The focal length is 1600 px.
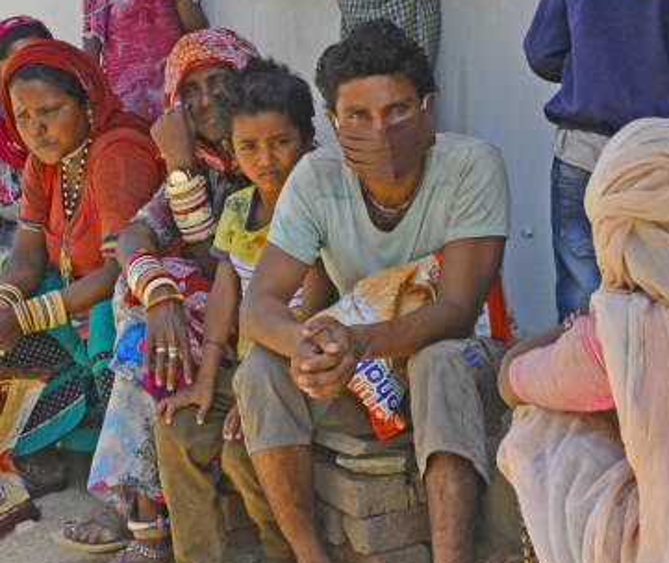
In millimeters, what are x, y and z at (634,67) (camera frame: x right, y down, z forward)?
(741, -528, 3944)

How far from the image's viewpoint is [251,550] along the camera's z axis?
15.0 ft

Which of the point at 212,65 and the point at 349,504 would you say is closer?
the point at 349,504

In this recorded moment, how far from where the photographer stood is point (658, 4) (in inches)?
154

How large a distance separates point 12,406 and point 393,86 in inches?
79.3

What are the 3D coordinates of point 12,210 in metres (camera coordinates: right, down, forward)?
(-1.15, -0.25, 5.68)

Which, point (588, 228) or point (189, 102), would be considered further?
point (189, 102)

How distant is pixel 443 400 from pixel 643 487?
2.62ft

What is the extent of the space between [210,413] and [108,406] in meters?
0.49

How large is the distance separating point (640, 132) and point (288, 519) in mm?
1481

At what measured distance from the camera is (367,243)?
410 cm

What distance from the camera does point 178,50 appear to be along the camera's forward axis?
5001mm

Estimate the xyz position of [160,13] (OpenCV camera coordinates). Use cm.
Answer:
(-63, -98, 582)

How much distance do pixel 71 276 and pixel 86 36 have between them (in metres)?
1.11

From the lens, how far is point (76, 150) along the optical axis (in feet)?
17.0

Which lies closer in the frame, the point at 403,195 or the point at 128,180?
the point at 403,195

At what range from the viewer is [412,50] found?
13.1 feet

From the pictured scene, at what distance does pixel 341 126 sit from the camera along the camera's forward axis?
398 cm

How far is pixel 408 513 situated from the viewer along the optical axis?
4.14 m

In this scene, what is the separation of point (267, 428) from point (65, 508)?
1.47 metres

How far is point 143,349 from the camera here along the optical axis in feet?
14.7
